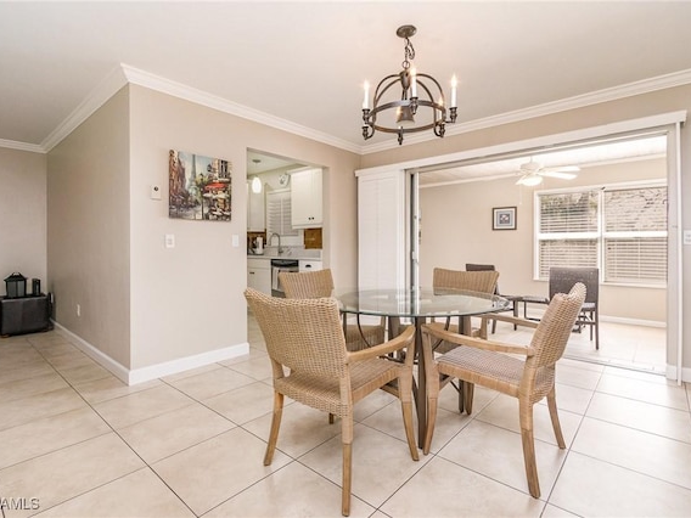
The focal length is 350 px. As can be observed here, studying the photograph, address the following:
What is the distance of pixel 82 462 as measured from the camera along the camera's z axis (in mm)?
1741

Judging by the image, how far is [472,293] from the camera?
259cm

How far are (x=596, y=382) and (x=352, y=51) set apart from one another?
3.13 meters

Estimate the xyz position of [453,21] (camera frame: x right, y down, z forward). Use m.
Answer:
(0.64, -1.42, 2.08)

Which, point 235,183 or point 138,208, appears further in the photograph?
point 235,183

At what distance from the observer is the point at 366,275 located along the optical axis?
4505mm

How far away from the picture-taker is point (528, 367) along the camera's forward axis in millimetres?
1535

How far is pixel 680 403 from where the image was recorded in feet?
7.81

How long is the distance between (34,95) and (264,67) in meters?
2.21

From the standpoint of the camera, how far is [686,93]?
2726mm

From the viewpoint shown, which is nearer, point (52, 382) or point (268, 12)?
point (268, 12)

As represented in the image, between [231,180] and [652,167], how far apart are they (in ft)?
18.1

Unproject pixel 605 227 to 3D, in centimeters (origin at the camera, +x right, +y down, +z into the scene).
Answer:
(386, -46, 518)

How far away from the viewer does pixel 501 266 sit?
19.9 feet

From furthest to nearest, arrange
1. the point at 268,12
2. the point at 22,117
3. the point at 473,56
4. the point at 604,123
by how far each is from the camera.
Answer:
the point at 22,117
the point at 604,123
the point at 473,56
the point at 268,12

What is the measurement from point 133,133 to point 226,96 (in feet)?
2.87

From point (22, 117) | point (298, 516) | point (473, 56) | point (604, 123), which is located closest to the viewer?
point (298, 516)

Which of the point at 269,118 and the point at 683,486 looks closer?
the point at 683,486

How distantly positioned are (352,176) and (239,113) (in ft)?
5.72

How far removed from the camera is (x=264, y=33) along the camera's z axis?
86.9 inches

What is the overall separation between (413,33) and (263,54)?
40.7 inches

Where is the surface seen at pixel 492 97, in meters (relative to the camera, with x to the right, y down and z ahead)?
(1.32, -1.45, 3.14)

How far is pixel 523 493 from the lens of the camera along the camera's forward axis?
1507mm
